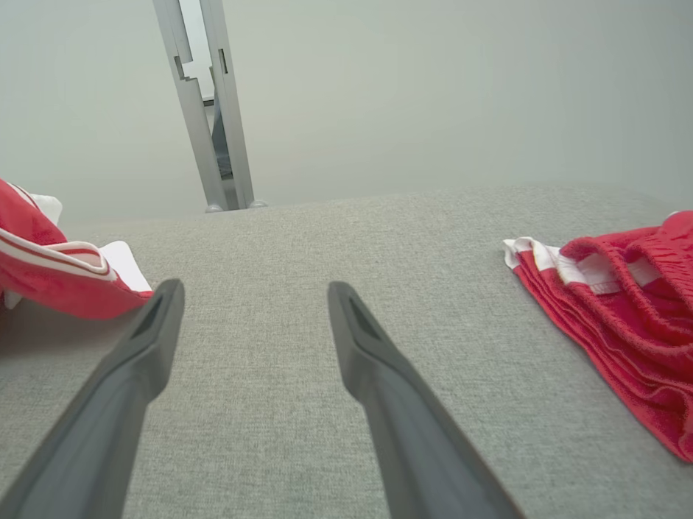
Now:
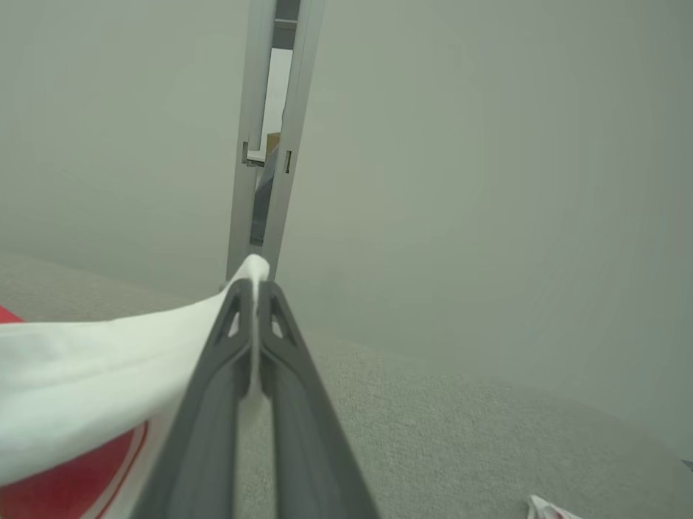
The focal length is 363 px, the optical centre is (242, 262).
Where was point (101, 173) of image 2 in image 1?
[54, 143]
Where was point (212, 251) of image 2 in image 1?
[186, 182]
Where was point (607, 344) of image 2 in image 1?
[577, 139]
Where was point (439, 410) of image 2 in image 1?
[414, 214]
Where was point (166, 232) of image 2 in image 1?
[137, 180]
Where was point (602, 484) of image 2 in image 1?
[574, 223]
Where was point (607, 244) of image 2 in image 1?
[549, 37]
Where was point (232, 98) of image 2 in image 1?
[148, 17]
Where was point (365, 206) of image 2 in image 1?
[312, 82]
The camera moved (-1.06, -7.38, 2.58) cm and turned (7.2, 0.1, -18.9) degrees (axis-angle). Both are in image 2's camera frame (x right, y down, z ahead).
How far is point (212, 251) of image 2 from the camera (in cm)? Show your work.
Match in image 1: (186, 182)
Lens distortion: small
Corrected for the turn = (186, 182) rotated by (-7.2, -0.1, 18.9) degrees = (208, 214)
Shift in y = 214 − 251 = -37 px
Pixels from centre = 214 − 262 = -48 px
Depth = (focal length × move down − pixels from centre × move ahead) ÷ shift = (363 × (-7.38) − (-48) × 2.58) ÷ (-37) = (-2678.94 − (-123.84)) ÷ (-37) = -2555.1 ÷ (-37) = 69.1 cm
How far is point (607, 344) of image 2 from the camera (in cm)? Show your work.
Match in image 1: (577, 139)
Lens distortion: too large to triangulate
Estimated depth ≈ 55.6 cm
